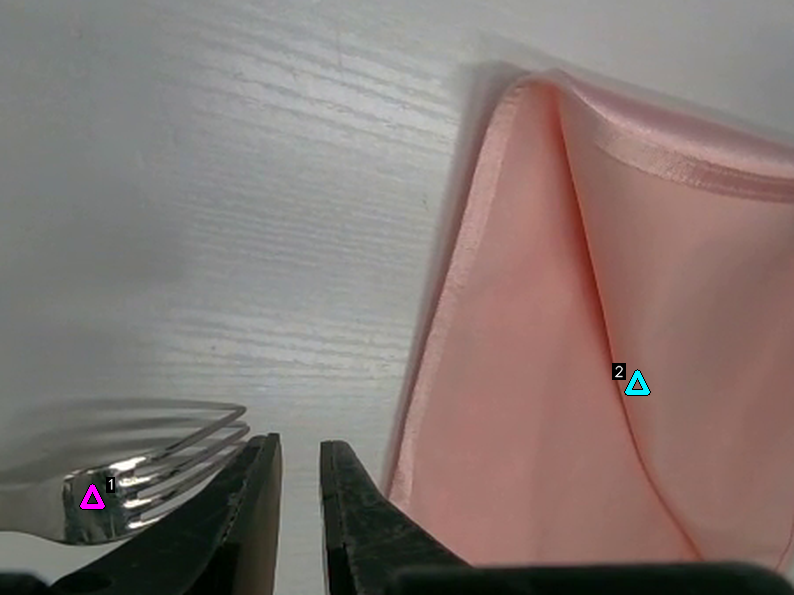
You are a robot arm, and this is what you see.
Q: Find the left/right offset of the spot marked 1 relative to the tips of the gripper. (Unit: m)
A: 0.059m to the left
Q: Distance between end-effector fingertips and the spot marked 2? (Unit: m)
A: 0.187m
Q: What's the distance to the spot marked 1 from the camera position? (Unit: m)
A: 0.193m
